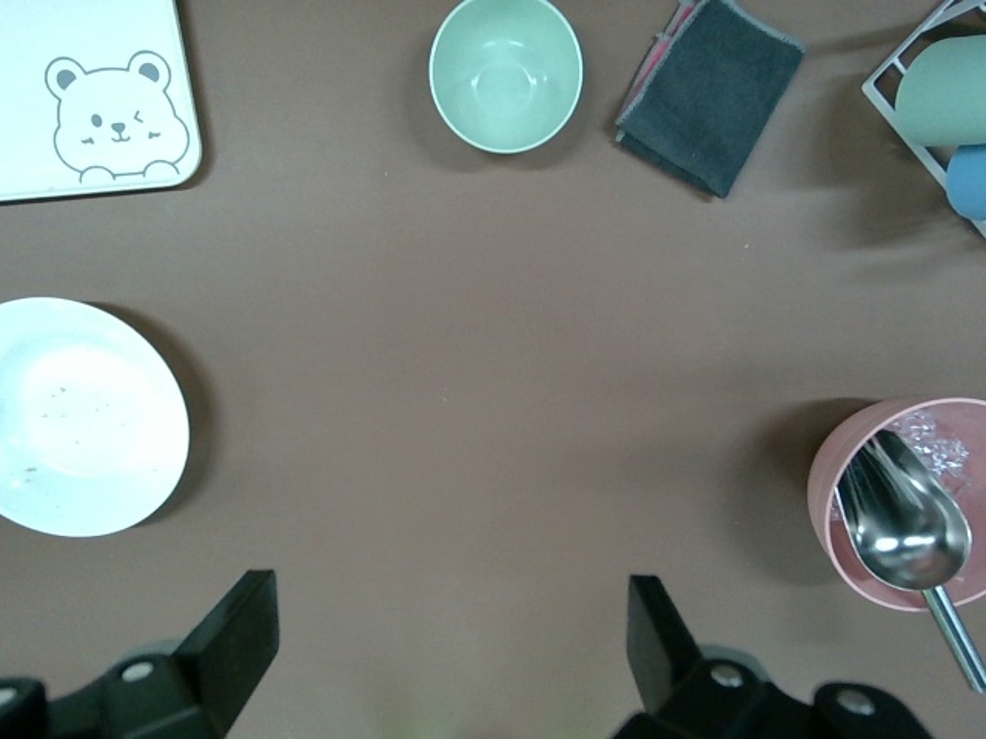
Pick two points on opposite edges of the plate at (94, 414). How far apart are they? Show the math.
Real size ≈ 21.5 cm
Edge pixels: (94, 308), (94, 535)
Size in pixels = 535 - 308 = 227 px
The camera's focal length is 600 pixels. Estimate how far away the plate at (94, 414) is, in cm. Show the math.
Distance from the camera = focal length · real size / size in pixels = 600 · 21.5 / 227 = 56.8 cm
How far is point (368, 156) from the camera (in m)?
0.522
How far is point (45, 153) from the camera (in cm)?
51.1
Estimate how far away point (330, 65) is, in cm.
50.6
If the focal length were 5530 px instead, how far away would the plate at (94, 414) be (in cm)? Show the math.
Distance from the camera = focal length · real size / size in pixels = 5530 · 21.5 / 227 = 523.8 cm
